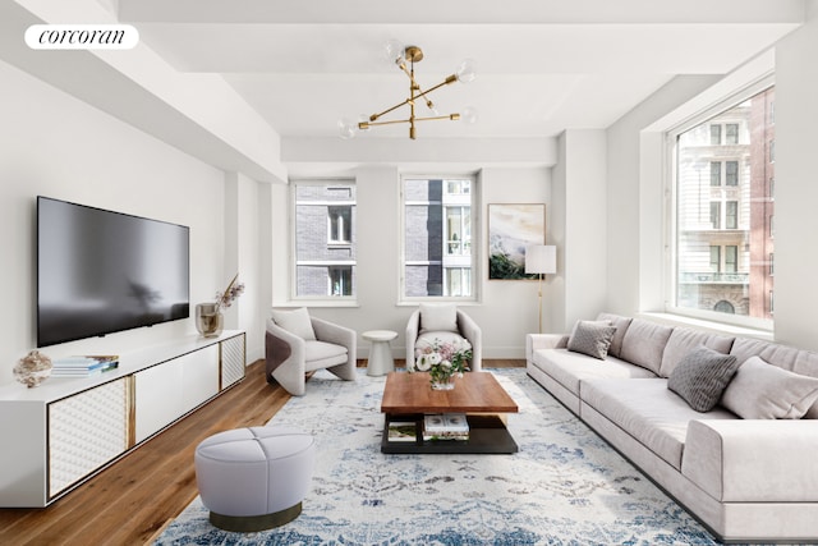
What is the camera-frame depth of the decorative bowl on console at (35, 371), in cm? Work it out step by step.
Opposite edges: (17, 381), (48, 356)
Physical size parallel to the image plane ≈ 21.8 cm
Size in the image = √((48 - 17)² + (381 - 356)²) = 40 px
Focal length ≈ 450 px
Depth = focal length · physical size / size in the image = 450 · 21.8 / 40 = 245.2 cm
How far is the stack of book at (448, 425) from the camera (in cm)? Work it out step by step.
Opposite edges: (423, 427), (469, 427)
Physical size parallel to the image plane ≈ 30.9 cm
Size in the image = 469 - 423 = 46 px
Depth = focal length · physical size / size in the image = 450 · 30.9 / 46 = 302.3 cm
